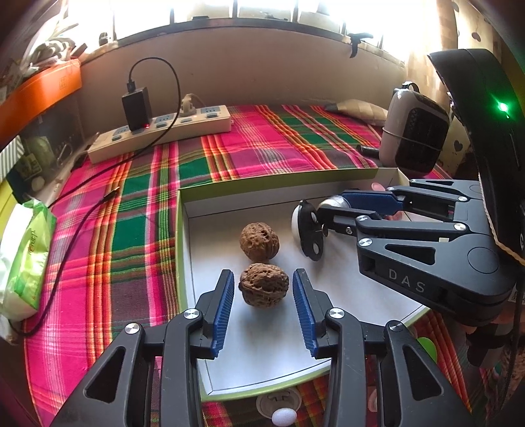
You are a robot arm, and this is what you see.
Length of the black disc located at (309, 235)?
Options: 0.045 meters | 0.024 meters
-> 0.045 meters
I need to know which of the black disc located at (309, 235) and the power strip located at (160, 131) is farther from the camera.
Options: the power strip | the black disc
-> the power strip
